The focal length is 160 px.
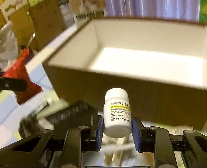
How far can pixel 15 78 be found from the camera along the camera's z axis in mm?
221

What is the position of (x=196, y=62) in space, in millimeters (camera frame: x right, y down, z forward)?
(264, -62, 423)

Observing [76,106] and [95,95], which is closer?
[76,106]

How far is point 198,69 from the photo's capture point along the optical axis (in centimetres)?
40.2

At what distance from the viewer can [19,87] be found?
22.7cm

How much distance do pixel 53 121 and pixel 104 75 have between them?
0.112 m

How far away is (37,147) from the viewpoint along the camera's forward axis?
73 mm

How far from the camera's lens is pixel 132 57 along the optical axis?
0.495 metres

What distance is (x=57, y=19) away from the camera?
1406mm

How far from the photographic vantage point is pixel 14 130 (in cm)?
37.6

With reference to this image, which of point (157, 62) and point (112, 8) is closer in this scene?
point (157, 62)

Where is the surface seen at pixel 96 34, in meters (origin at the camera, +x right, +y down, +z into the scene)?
(-0.024, -0.161, 0.532)

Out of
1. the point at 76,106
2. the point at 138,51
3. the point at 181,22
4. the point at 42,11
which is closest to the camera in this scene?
the point at 76,106

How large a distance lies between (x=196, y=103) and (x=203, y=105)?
0.012 meters

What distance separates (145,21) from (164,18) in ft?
0.175

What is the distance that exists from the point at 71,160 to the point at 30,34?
132.2 cm

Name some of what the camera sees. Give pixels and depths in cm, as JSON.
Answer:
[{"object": "white pill bottle", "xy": [118, 112], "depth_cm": 13.1}]

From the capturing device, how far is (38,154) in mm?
66
